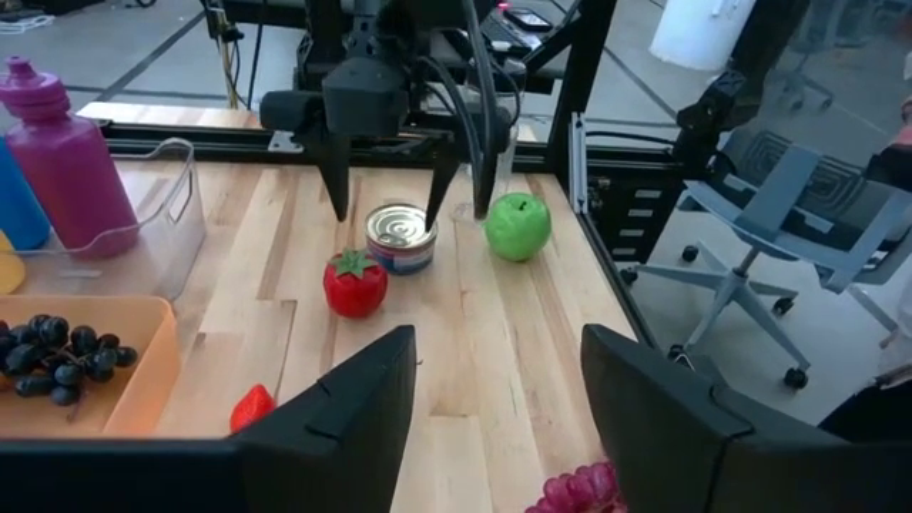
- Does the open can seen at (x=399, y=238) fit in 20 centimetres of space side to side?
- yes
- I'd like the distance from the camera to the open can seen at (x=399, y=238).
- about 52.1 centimetres
